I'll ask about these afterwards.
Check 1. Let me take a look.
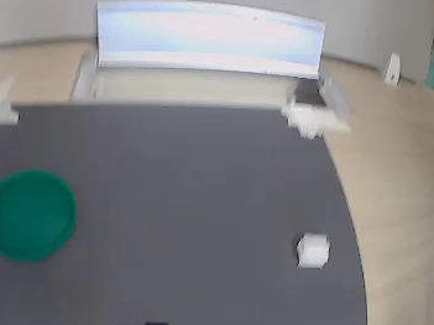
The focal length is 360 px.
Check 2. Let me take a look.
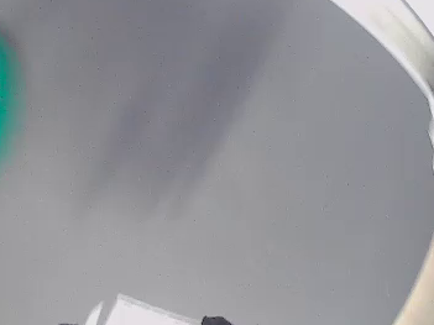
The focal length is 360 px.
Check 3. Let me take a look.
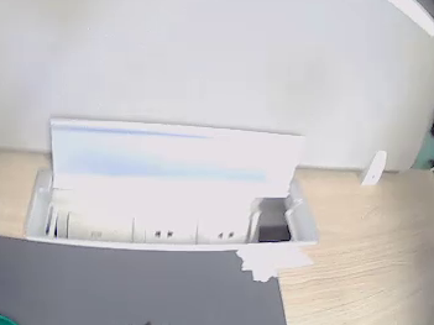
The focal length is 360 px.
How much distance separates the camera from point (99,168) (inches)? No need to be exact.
Its depth is about 16 inches.

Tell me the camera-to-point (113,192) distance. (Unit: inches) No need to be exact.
Depth: 16 inches.

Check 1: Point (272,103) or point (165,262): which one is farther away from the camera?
It's point (272,103).

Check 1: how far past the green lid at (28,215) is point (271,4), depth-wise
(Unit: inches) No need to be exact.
6 inches.

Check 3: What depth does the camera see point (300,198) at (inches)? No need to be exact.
About 18 inches.

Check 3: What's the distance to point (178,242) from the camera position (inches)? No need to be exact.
Approximately 15 inches.

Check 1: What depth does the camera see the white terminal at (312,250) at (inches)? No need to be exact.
The white terminal at (312,250) sits about 10 inches away.

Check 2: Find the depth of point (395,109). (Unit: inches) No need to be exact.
About 6 inches from the camera.

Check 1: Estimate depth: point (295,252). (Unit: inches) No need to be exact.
Point (295,252) sits about 11 inches away.

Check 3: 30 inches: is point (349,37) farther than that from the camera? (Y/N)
N.

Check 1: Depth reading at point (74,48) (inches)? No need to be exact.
Around 17 inches.

